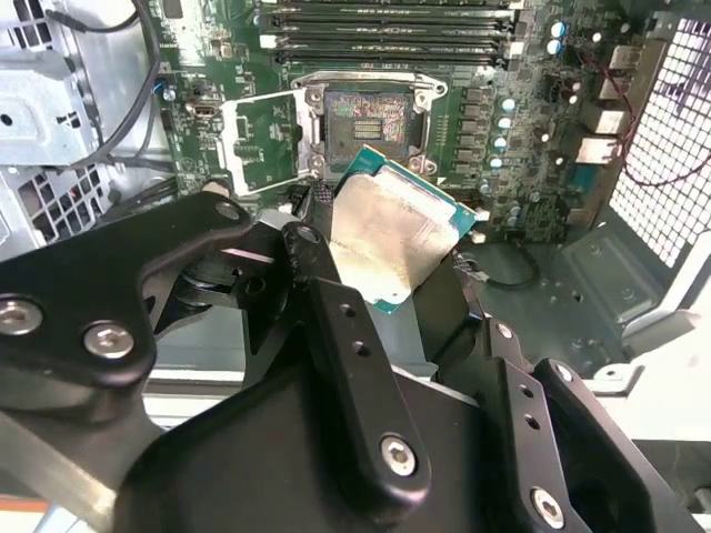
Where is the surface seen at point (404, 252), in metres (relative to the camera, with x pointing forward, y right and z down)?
(0.147, 0.017, -0.004)

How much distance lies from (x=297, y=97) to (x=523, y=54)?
146mm

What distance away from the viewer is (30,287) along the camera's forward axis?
61 mm

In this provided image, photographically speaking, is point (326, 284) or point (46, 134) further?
point (46, 134)

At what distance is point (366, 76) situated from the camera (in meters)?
0.284

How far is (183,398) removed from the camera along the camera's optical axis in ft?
0.806

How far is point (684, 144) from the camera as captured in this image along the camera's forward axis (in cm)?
22.5

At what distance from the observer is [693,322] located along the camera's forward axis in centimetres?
21.7

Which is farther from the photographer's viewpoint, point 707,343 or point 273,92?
point 273,92

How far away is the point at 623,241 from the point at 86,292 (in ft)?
0.978

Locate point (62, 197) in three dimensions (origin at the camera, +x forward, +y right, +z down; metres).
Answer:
(0.296, -0.197, -0.046)

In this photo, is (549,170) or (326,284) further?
(549,170)

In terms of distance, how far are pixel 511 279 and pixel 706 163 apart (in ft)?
0.457

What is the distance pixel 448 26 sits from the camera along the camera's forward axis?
265 millimetres

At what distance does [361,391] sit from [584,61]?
11.16 inches

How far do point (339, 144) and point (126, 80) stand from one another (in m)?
0.155

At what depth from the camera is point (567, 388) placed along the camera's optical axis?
4.09 inches

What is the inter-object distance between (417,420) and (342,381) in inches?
0.73

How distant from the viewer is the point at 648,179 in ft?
0.833

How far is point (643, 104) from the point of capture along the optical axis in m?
0.258

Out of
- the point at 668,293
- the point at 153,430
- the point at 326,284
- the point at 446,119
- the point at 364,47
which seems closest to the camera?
the point at 153,430

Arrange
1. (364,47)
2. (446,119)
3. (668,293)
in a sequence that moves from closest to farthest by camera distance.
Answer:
(668,293) < (364,47) < (446,119)

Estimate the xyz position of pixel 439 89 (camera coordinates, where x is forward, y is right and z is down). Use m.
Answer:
(0.288, 0.056, -0.115)
